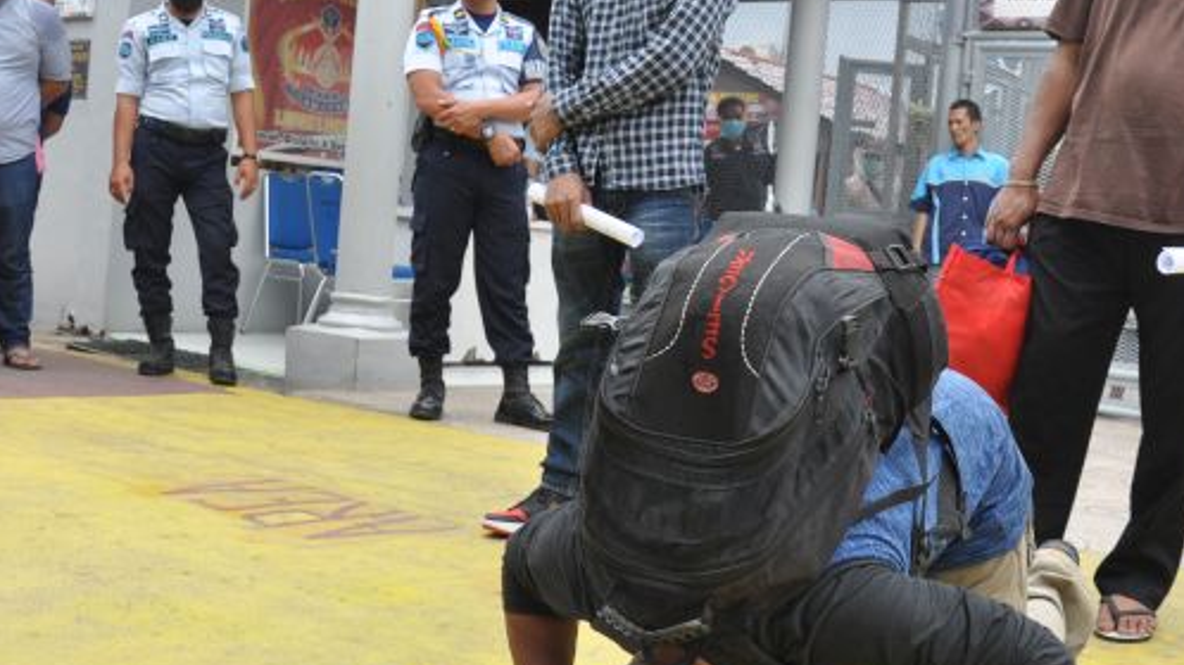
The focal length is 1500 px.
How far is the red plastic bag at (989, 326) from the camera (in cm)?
313.1
